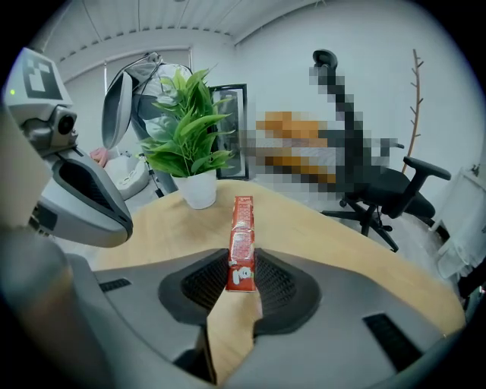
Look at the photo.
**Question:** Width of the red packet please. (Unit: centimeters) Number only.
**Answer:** 2.5

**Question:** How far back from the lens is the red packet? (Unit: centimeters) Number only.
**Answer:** 11.3

